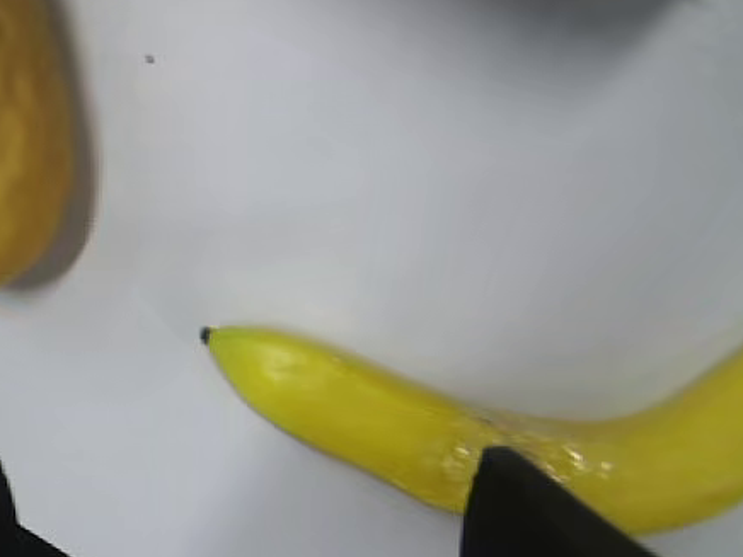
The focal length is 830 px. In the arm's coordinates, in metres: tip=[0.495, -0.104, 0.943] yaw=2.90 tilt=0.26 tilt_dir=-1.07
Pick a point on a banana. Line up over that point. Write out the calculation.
Banana: at (665, 465)
Spot straight below the gripper: (321, 312)
Offset right in the image ≈ 0.102 m
Offset up in the image ≈ -0.037 m
Image right, in the arm's axes = (cos(yaw), sin(yaw)) = (cos(2.90), sin(2.90)) = (-0.971, 0.239)
Image up, in the arm's axes = (-sin(yaw), cos(yaw)) = (-0.239, -0.971)
Move = offset right × image right + offset up × image up = 0.102 × (-0.971, 0.239) + (-0.037) × (-0.239, -0.971) = (-0.090, 0.060) m
Target = tip + move = (0.495, -0.104) + (-0.090, 0.060) = (0.405, -0.044) m
Distance to move = √((-0.090)² + 0.060²) = 0.108 m
Lined up before the move (within 0.02 m)? 0.108 ≥ 0.02, so no
